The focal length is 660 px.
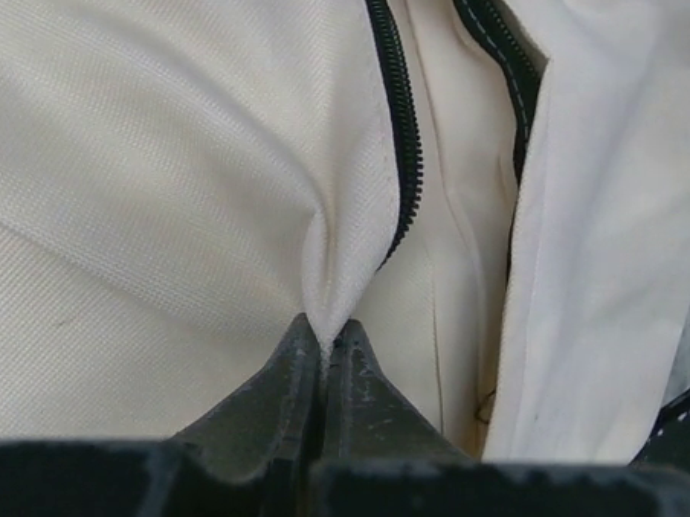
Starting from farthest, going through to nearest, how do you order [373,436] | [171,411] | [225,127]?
[171,411], [225,127], [373,436]

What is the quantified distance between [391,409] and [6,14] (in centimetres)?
13.2

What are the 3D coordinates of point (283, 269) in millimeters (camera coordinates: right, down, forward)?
(-15, 3, 168)

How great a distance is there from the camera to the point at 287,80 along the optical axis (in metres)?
0.17

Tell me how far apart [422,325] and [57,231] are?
0.348ft

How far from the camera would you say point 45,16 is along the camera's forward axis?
156 millimetres

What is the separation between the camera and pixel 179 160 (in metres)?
0.16

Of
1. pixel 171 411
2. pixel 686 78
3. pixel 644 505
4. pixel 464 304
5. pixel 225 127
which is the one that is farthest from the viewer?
pixel 686 78

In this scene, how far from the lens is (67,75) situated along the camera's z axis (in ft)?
0.52

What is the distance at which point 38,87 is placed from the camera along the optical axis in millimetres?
158

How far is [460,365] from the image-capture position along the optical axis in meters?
0.21

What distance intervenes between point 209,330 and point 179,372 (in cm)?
1.5

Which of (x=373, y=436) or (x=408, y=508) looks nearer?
(x=408, y=508)

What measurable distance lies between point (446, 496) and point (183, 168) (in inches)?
5.67

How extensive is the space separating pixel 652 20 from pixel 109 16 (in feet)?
0.70

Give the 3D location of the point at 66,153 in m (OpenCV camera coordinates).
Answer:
(-0.068, -0.026, 0.162)

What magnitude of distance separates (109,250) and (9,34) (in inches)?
2.19

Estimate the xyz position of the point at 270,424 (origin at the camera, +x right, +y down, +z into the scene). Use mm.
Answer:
(-9, 21, 85)

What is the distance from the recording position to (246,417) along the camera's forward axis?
88 millimetres

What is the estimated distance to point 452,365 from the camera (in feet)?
0.67

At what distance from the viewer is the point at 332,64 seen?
172 mm

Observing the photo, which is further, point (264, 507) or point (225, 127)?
point (225, 127)
